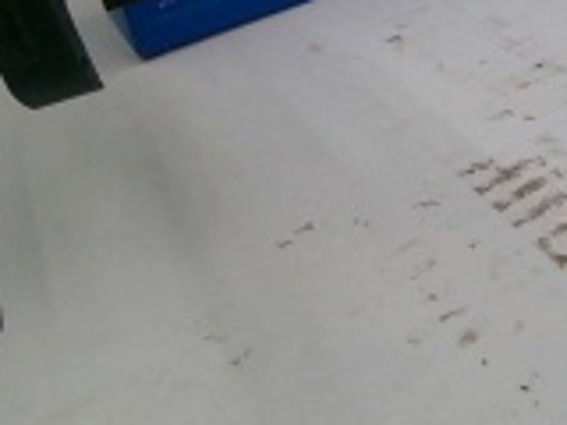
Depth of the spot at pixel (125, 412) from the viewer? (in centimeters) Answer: I'd say 23.2 centimeters.
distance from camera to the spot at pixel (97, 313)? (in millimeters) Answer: That's 269 millimeters.
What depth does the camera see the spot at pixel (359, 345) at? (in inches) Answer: It's 9.2 inches away.
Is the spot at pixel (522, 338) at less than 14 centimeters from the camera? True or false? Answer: false
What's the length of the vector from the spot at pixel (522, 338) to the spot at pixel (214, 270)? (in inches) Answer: About 4.2 inches apart.
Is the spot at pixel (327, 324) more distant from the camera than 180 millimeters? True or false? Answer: true
